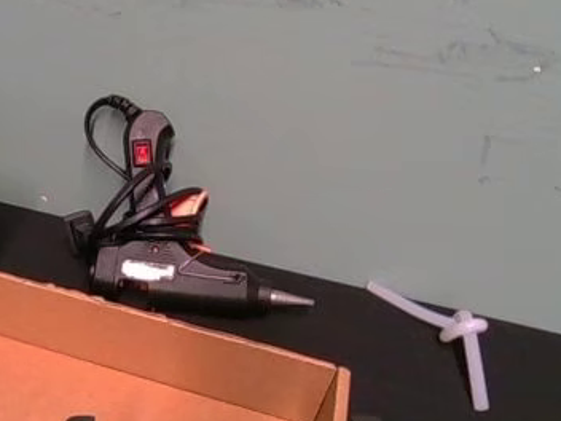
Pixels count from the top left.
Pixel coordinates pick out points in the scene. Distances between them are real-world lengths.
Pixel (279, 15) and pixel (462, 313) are 0.195 metres apart.
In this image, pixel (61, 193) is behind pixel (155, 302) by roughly 0.058 metres.
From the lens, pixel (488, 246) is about 0.374 metres away.
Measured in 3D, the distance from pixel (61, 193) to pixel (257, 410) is 0.203 metres.
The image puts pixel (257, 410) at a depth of 0.298 metres.
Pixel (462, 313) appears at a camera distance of 0.371 metres.
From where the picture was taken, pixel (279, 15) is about 0.327 metres away.
